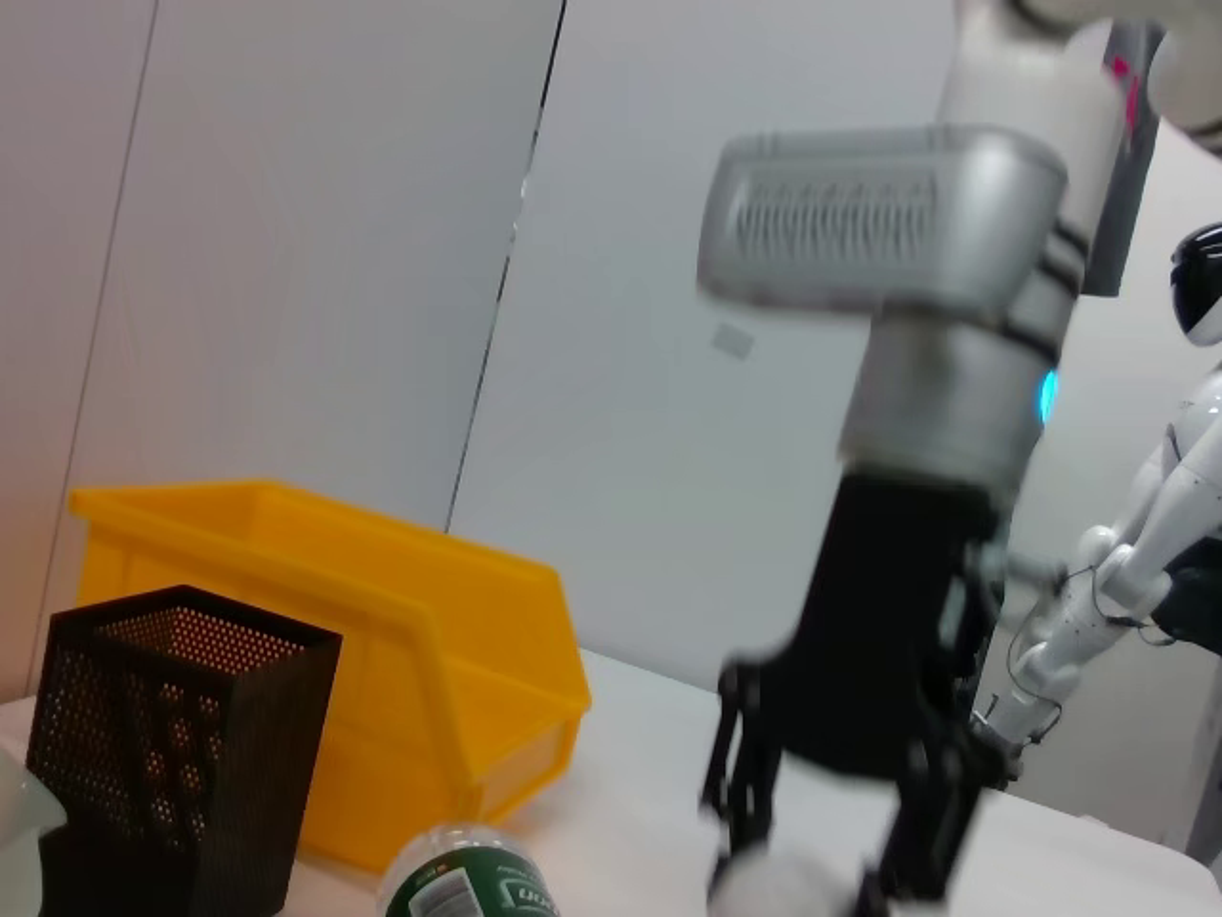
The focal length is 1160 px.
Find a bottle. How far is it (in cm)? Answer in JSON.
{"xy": [461, 870], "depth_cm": 38.9}
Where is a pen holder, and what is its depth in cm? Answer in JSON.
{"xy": [180, 711], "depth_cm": 37.7}
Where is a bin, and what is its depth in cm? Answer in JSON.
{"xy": [468, 679], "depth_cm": 59.3}
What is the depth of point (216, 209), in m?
0.63
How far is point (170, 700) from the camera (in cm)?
37.7
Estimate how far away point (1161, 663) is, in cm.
232.9
